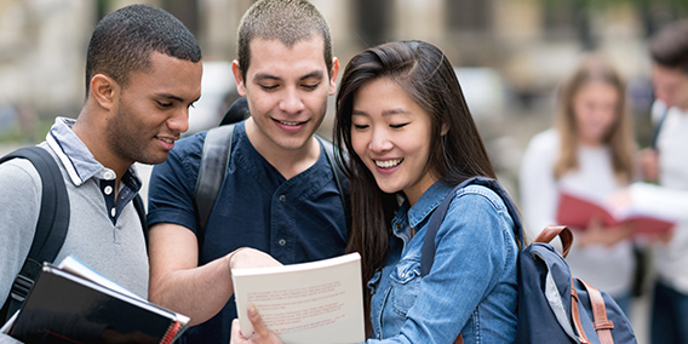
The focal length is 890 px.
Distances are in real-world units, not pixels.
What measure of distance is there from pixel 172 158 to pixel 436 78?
0.78 metres

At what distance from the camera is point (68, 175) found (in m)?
1.99

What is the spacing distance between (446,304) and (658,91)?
114 inches

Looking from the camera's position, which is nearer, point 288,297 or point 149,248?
point 288,297

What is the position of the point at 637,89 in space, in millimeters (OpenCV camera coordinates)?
(11453, -3237, 34358)

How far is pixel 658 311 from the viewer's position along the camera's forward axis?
4.31 metres

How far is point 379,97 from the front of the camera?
2.11 metres

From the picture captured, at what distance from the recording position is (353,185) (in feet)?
7.78

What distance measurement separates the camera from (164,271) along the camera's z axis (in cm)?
220

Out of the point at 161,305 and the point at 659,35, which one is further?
the point at 659,35

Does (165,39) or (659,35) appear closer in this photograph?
(165,39)

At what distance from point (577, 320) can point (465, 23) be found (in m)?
43.2

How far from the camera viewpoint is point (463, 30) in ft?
145

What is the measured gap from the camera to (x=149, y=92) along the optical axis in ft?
6.74

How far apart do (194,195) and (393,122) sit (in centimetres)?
63

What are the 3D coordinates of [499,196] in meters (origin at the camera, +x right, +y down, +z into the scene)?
(0.36, 0.06, 2.06)

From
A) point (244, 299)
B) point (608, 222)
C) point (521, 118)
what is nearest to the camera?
point (244, 299)

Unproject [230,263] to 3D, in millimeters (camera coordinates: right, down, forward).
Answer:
(-259, 209, 2034)

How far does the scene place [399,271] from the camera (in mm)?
2083

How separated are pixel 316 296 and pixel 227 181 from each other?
30.3 inches

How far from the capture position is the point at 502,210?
6.60 feet

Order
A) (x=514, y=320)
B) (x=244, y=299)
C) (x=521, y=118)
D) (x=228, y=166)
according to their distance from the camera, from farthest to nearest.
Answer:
(x=521, y=118), (x=228, y=166), (x=514, y=320), (x=244, y=299)

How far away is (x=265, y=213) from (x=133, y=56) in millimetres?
643
